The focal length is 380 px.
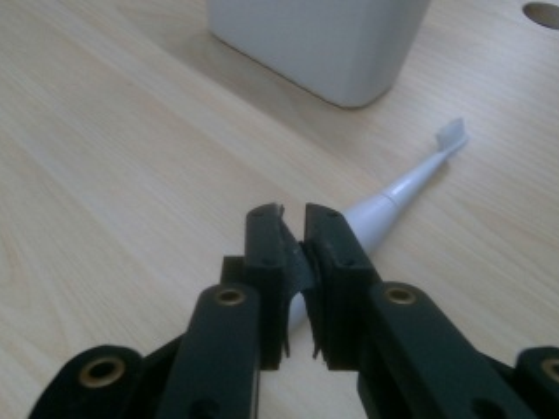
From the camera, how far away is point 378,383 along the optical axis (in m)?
0.069

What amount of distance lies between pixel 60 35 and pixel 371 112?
232 millimetres

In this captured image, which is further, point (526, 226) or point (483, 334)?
point (526, 226)

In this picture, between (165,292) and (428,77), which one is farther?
(428,77)

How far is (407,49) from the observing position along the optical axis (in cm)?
24.6

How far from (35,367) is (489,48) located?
370 millimetres

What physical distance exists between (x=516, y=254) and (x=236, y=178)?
152 mm

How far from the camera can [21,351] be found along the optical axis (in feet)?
0.488

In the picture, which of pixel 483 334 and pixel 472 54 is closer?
pixel 483 334

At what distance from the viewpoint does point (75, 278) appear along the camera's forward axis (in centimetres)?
16.9

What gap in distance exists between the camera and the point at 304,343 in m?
0.164

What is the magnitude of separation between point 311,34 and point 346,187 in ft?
0.303

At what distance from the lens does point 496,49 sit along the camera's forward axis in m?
0.314

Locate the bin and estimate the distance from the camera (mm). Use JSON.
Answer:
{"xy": [324, 44], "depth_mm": 222}

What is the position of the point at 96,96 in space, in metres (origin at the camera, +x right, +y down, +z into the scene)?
(-0.118, -0.073, 0.238)

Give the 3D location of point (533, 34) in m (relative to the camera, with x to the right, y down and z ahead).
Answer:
(0.215, -0.149, 0.334)

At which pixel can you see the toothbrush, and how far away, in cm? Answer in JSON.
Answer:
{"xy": [411, 184], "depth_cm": 20.2}

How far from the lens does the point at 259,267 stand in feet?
0.249

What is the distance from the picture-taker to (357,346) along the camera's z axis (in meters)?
0.077
